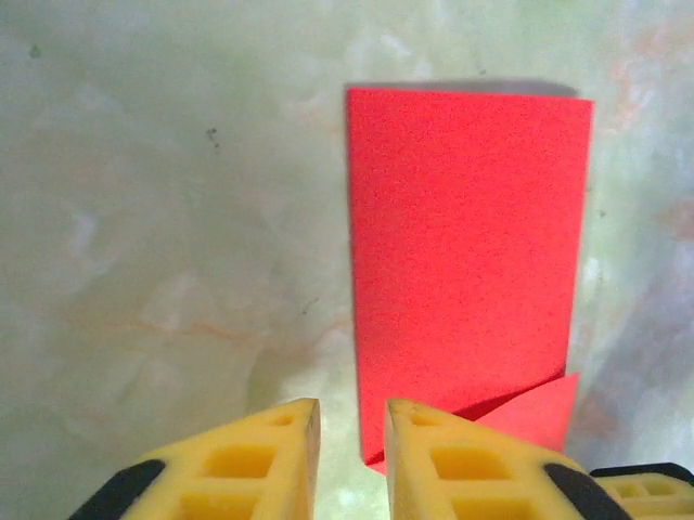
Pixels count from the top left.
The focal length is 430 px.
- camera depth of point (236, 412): 9.4 cm
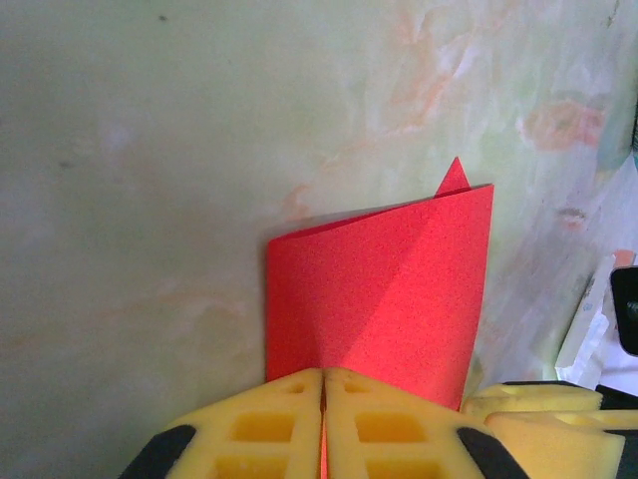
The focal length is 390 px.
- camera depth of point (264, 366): 8.1 cm
